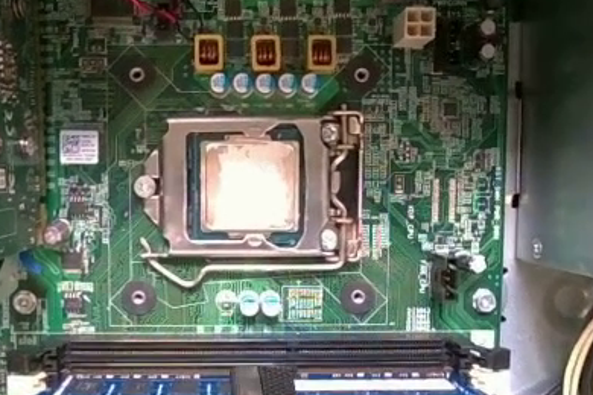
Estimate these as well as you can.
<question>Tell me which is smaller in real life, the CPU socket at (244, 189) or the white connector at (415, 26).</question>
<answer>the white connector</answer>
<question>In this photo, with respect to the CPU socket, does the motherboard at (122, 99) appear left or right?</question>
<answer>left</answer>
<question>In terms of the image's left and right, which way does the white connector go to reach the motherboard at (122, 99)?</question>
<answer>left</answer>
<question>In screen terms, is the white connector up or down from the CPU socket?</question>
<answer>up</answer>
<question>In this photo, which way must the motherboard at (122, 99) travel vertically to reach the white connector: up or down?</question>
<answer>up</answer>
